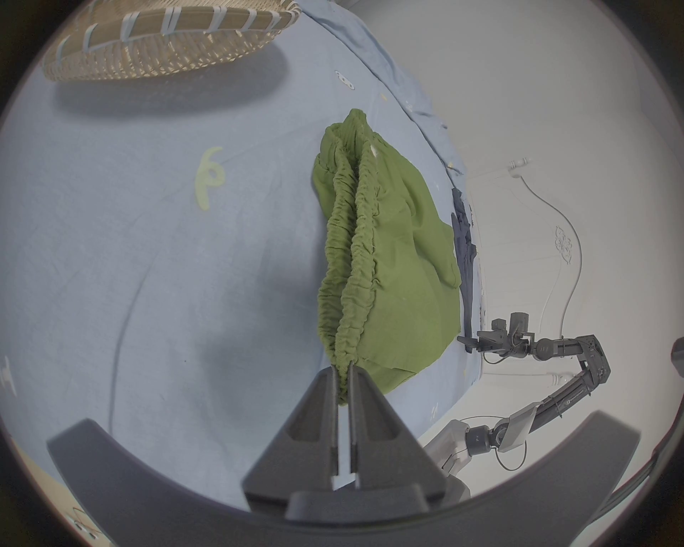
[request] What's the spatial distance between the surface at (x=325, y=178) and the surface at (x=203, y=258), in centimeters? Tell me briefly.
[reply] 12.4 centimeters
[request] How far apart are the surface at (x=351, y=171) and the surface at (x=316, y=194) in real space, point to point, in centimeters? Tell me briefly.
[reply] Roughly 4.2 centimeters in a straight line.
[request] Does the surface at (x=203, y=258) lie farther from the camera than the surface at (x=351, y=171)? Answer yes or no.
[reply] no
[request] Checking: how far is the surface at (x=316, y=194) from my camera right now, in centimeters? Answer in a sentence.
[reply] The camera is 17.2 centimeters from the surface at (x=316, y=194).
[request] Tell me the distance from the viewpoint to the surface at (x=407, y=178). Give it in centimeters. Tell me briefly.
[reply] 22.6 centimeters from the camera.
